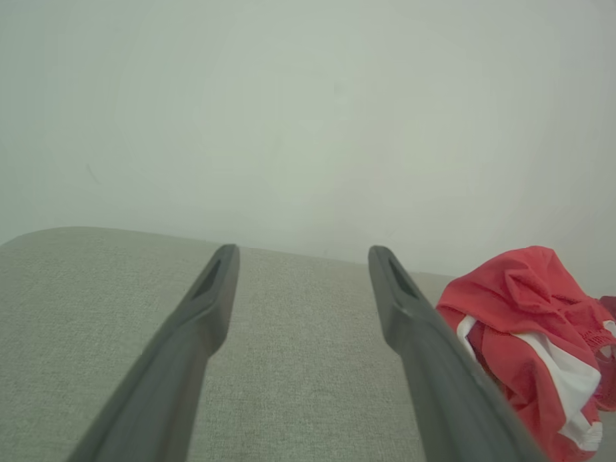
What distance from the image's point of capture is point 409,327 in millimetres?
76

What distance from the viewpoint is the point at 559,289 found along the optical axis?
0.326 m

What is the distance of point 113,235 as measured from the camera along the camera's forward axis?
17.08 inches

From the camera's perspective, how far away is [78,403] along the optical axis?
0.662ft

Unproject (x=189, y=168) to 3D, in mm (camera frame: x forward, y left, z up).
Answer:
(574, 217, 114)

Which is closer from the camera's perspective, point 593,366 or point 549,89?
point 593,366

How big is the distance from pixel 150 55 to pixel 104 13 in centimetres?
8.5

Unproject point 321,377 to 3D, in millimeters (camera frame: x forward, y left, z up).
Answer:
(265, -11, -124)

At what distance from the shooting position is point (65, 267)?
33.5cm

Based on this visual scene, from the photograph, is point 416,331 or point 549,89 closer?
point 416,331

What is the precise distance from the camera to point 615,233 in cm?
75.8

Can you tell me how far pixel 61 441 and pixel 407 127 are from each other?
0.630m

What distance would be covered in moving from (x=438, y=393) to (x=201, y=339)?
0.054m

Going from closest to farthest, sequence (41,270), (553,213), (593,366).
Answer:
(593,366) → (41,270) → (553,213)

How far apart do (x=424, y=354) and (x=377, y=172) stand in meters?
0.583

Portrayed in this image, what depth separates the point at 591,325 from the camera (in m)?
0.299

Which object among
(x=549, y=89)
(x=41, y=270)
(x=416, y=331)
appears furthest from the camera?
(x=549, y=89)

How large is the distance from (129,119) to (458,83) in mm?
578

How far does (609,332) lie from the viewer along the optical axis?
293 mm

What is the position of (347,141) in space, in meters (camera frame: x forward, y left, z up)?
(0.598, -0.071, 0.163)

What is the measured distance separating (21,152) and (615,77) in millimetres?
1106

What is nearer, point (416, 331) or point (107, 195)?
point (416, 331)

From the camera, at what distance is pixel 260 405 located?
0.756ft
